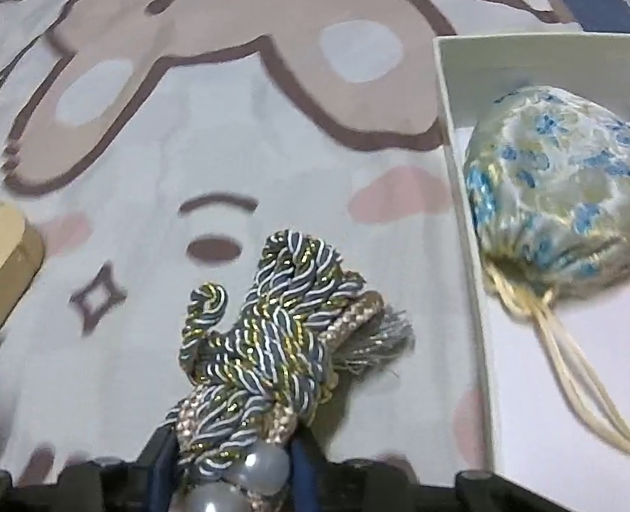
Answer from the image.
is the point at 517,431 nearer to camera compared to the point at 279,478
no
is the point at 566,2 nearer to camera compared to the point at 193,372
no
is the point at 235,420 nearer to camera compared to the point at 613,179
yes
What's the range from the camera to the point at 98,425 (centimetres)?
18.7
